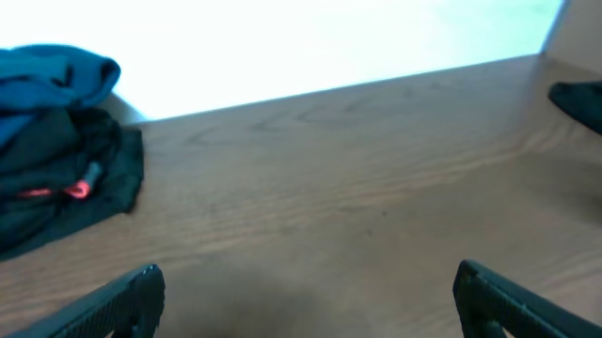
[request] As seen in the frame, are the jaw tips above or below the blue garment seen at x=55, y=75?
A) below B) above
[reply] A
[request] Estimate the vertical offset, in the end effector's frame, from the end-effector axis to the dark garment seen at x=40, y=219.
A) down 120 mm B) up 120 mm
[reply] A
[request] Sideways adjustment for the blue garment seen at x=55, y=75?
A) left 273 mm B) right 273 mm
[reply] A
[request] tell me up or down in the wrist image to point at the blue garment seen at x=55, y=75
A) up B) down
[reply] A
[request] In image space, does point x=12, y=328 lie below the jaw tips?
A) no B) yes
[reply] B
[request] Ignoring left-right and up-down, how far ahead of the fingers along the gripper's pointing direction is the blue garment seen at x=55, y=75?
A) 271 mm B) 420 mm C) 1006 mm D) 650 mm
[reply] A
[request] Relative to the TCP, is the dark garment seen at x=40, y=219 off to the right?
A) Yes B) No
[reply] B
